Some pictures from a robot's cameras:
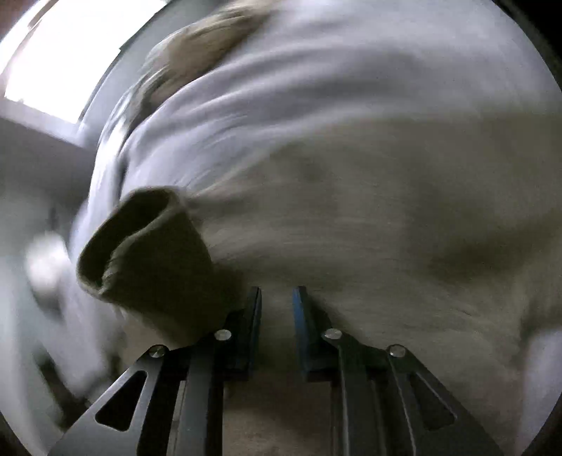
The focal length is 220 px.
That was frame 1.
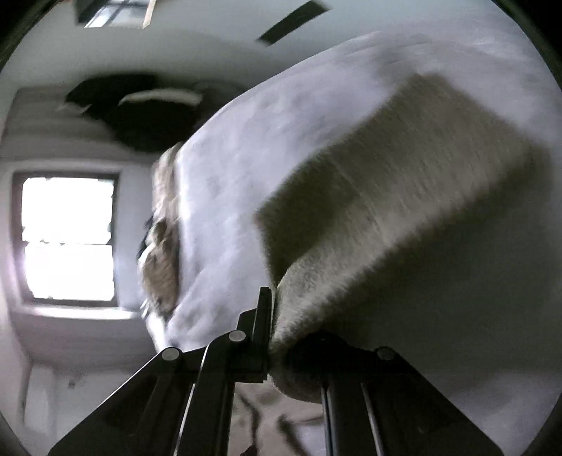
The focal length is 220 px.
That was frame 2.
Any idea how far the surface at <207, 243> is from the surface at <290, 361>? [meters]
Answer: 0.292 metres.
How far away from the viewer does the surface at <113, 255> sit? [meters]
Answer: 1.524 metres.
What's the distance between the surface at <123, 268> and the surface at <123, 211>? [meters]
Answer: 0.519 metres.
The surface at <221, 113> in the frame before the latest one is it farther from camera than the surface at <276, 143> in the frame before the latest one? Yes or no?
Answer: Yes.
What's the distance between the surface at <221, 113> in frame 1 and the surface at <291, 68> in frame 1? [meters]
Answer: 0.086 metres.
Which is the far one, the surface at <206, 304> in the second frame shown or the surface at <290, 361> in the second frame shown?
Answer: The surface at <206, 304> in the second frame shown.
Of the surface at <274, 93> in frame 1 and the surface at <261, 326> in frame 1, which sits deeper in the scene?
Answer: The surface at <274, 93> in frame 1.
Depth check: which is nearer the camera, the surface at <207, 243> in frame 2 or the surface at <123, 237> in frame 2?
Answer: The surface at <207, 243> in frame 2.
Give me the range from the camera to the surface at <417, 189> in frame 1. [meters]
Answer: 0.091 metres.
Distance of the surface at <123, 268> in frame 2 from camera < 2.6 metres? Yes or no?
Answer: Yes.
